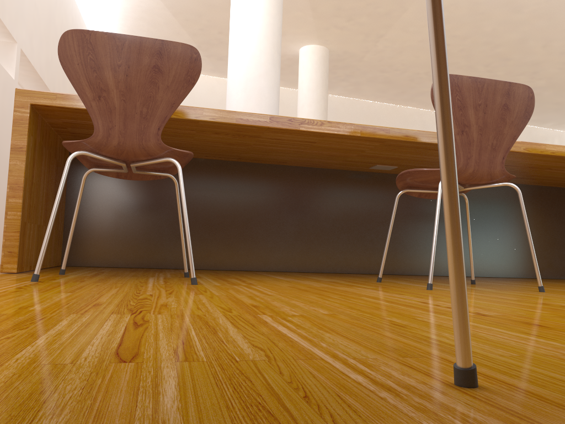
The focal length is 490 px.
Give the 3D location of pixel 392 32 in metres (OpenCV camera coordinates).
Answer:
(1.44, -2.35, 6.43)

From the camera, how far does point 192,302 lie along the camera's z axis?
0.89m

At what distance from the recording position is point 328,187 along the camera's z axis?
2624mm

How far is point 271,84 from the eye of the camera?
3810 mm

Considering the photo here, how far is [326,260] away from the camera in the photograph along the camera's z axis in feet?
8.50

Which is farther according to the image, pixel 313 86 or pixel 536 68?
pixel 536 68

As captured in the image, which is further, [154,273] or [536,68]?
[536,68]

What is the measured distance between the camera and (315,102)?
6.73m

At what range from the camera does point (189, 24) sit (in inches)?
251

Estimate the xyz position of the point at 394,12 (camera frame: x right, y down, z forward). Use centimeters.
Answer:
(136, -242, 594)

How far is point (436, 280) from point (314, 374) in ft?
6.40

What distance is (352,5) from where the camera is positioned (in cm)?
580

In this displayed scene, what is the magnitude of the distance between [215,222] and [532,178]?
1.76 m

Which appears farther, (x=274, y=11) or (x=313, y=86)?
(x=313, y=86)

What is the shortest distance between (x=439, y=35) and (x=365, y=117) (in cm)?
871

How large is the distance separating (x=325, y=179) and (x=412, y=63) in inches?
211

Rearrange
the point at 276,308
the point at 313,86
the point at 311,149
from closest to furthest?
the point at 276,308 → the point at 311,149 → the point at 313,86

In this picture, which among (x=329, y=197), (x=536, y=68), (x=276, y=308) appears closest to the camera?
(x=276, y=308)

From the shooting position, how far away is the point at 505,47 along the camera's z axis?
6632mm

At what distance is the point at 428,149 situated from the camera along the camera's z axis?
2.08 metres

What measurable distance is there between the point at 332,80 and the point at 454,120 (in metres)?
6.71

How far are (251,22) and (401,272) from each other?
229 cm

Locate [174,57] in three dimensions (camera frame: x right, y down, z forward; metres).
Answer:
(-0.31, -0.44, 1.40)
